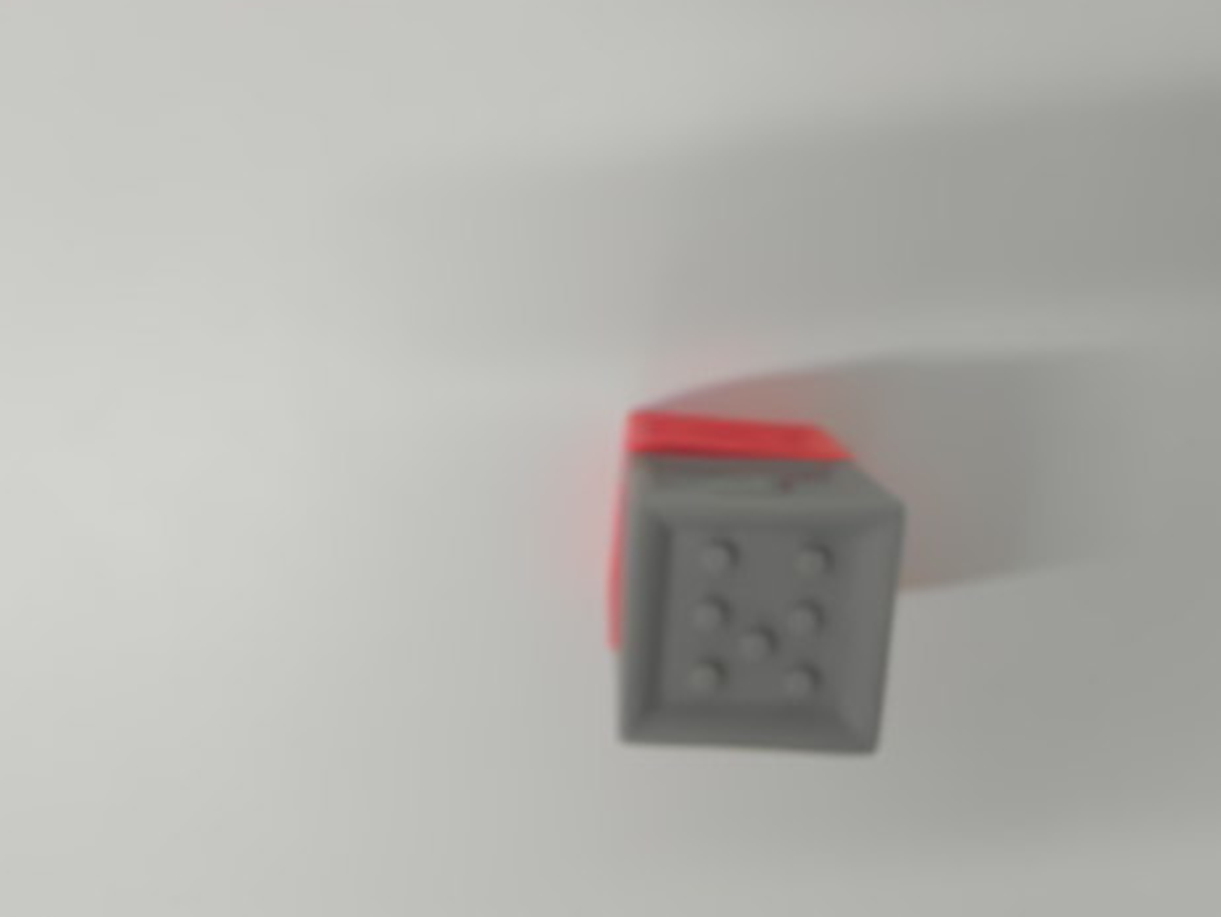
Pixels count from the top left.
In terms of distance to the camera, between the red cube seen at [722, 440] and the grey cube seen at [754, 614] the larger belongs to the red cube.
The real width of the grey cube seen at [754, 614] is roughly fifty-six millimetres.
